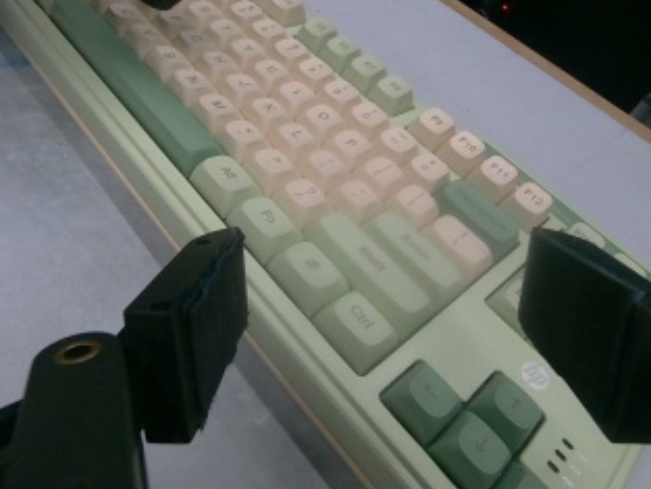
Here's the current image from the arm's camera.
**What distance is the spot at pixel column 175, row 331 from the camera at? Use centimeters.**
6.7 cm.

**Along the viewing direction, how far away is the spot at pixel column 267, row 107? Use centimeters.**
19.5 cm.

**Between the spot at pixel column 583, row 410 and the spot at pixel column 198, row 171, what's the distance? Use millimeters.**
153 mm.

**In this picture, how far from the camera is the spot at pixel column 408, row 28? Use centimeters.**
37.8 cm.

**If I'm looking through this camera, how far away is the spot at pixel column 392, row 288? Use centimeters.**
14.6 cm.

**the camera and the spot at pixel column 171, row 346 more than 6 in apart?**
No.

